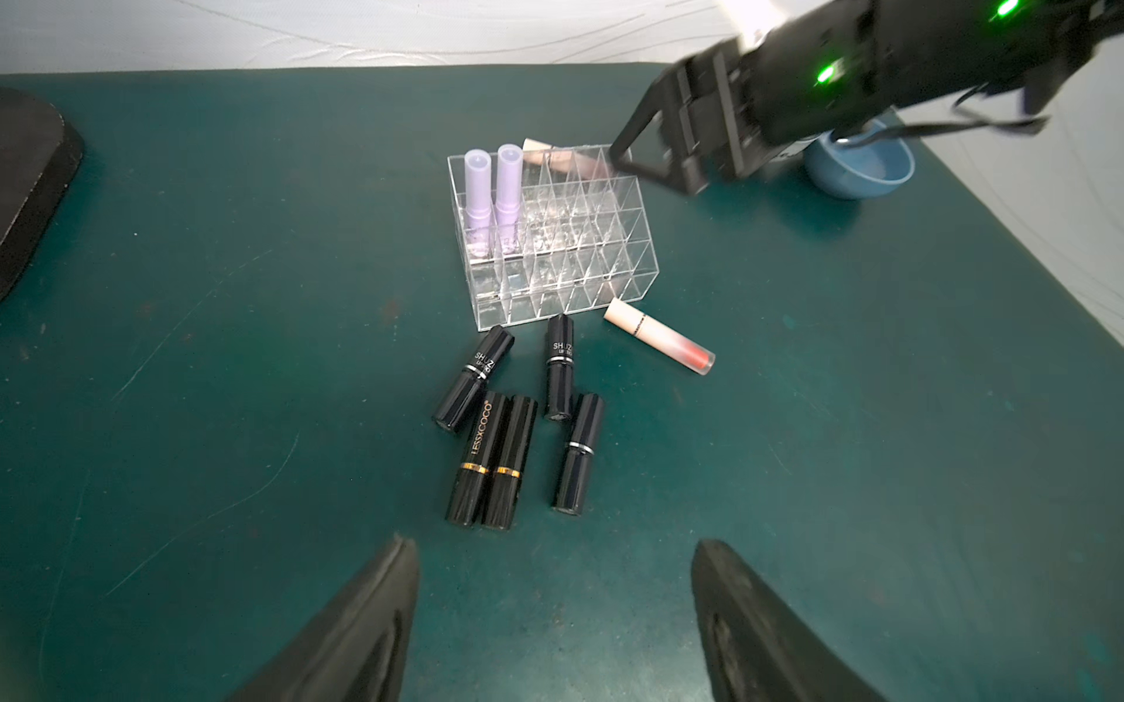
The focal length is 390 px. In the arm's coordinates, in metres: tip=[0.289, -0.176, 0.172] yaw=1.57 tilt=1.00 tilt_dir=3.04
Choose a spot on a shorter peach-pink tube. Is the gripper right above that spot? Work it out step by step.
Shorter peach-pink tube: at (657, 334)
Going straight down, the gripper lands at: (512, 574)
Gap right in the picture ≈ 0.105 m
Gap up in the picture ≈ 0.155 m
Picture right, in the arm's axes = (cos(yaw), sin(yaw)) = (cos(1.57), sin(1.57)) = (0.001, 1.000)
Picture up, in the arm's axes = (-sin(yaw), cos(yaw)) = (-1.000, 0.001)
Move = gap right × picture right + gap up × picture up = 0.105 × (0.001, 1.000) + 0.155 × (-1.000, 0.001) = (-0.155, 0.105) m
Goal = tip + move = (0.289, -0.176) + (-0.155, 0.105) = (0.134, -0.071) m
Length of the move = √((-0.155)² + 0.105²) = 0.187 m
Lined up (within 0.02 m)? 0.187 ≥ 0.02, so no
